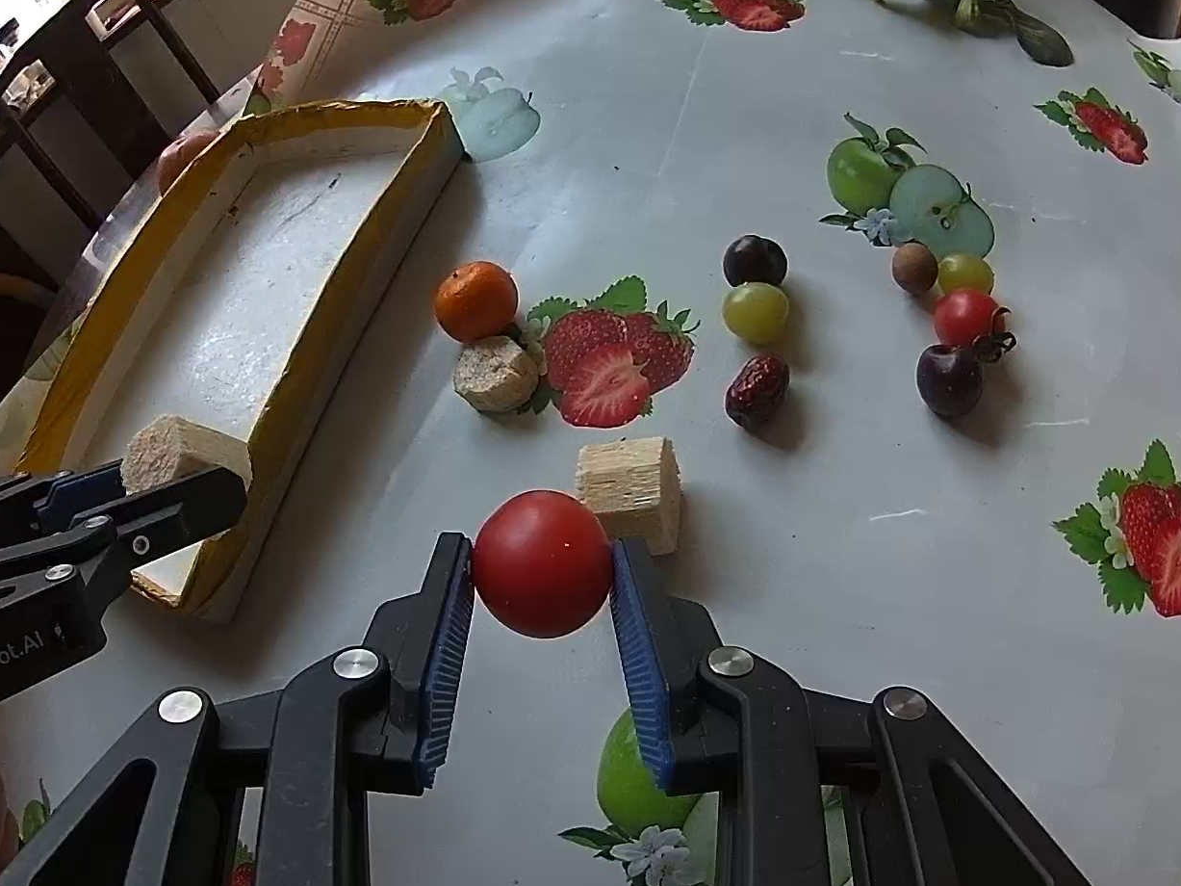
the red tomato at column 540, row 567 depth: 10.6 centimetres
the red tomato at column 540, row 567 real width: 2.8 centimetres
